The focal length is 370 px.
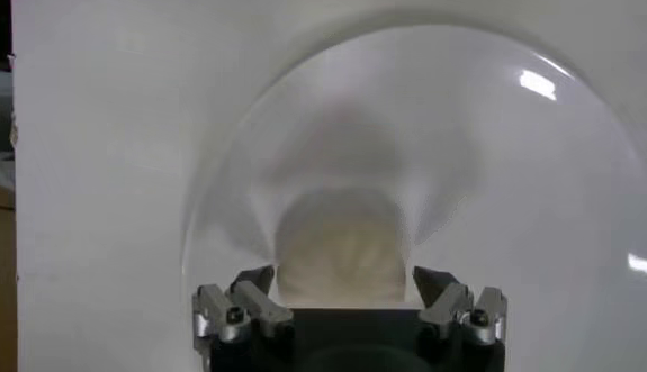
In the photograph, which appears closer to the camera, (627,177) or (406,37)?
(406,37)

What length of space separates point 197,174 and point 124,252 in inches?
2.75

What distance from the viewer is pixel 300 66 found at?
22.8 cm

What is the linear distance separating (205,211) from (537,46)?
0.838 feet

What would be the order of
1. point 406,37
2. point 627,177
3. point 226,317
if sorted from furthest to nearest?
1. point 627,177
2. point 406,37
3. point 226,317

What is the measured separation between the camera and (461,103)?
24.4 cm

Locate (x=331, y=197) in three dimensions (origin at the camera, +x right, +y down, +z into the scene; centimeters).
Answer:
(0.5, 0.8, 24.6)

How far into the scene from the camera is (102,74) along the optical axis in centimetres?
23.9

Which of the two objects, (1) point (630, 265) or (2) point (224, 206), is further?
(1) point (630, 265)

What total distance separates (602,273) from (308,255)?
21.4 cm

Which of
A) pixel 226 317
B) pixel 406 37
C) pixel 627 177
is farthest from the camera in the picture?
pixel 627 177

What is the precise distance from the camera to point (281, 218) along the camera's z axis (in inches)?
9.56

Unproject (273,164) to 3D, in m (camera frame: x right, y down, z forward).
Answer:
(-0.032, -0.014, 0.237)

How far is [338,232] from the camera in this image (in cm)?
25.5

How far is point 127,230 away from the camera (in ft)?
0.79

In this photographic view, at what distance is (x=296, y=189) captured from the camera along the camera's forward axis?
0.24 meters

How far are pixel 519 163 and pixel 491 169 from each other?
0.02 meters

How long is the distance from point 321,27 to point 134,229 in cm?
18.3

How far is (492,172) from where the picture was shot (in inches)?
10.01

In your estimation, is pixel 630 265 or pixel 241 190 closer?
pixel 241 190

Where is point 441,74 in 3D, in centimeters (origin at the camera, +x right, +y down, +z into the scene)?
(7.6, -7.2, 23.6)

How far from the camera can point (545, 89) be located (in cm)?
23.7

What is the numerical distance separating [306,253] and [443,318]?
0.417ft
